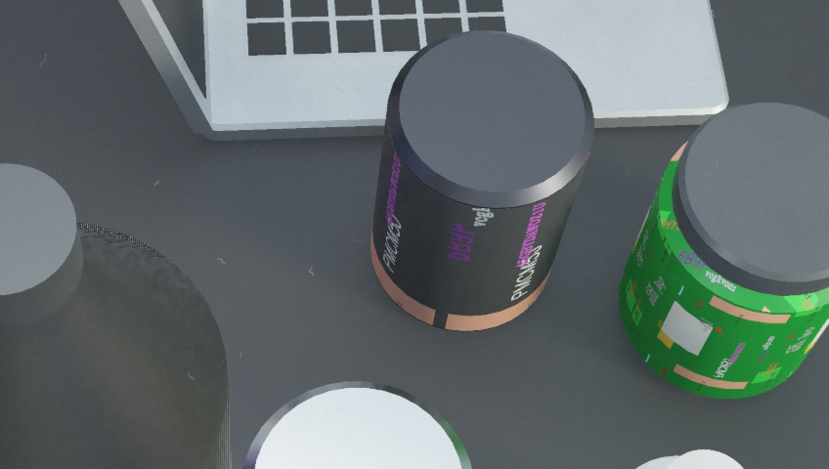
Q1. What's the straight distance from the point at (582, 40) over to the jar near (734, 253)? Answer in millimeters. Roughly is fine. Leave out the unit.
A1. 179

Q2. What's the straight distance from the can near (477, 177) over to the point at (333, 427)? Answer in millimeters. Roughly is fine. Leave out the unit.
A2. 105

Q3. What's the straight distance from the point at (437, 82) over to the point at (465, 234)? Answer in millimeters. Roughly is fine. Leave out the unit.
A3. 55

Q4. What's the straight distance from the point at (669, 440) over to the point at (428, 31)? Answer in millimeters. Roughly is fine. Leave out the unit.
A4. 202

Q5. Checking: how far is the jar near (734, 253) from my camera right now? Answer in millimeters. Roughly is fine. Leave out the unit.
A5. 591

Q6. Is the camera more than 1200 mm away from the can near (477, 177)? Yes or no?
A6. no

